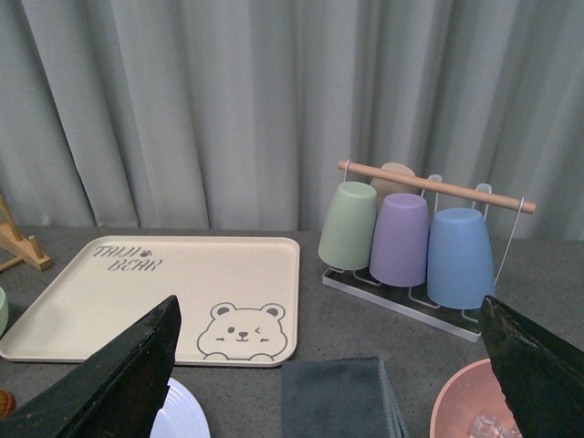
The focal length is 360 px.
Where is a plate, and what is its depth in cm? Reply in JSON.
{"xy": [181, 419], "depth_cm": 34.9}
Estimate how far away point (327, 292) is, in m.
0.55
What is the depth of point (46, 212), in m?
0.72
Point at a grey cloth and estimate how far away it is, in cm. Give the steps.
Pixel: (343, 397)
Endpoints: (282, 397), (394, 397)
Span in the image = 394 - 282 = 112 px
Actual span ≈ 12.0 cm
Depth = focal length · actual span / span in the image = 360 · 12.0 / 112 = 38.6 cm
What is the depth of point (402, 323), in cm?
49.3
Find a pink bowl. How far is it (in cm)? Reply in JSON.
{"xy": [459, 396], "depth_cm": 31.7}
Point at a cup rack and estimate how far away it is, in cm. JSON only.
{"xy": [411, 301], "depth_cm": 51.5}
